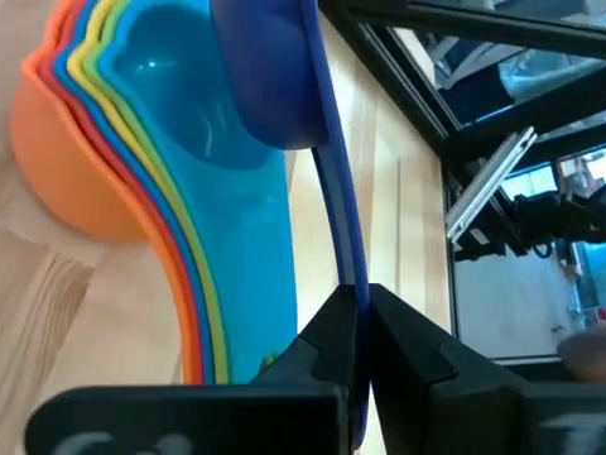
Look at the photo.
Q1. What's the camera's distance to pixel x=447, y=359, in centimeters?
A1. 6.4

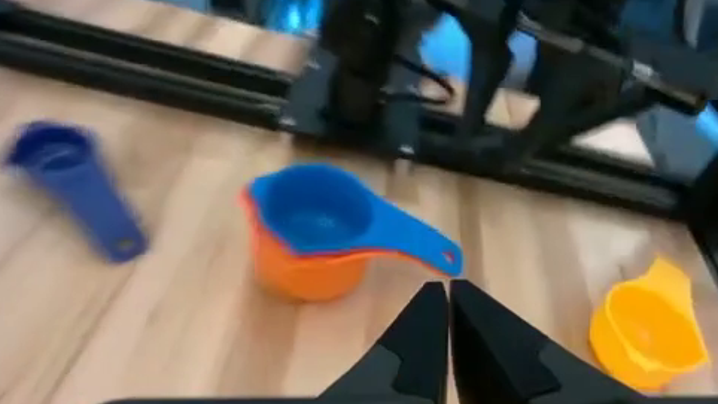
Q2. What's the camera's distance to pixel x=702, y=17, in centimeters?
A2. 25.6

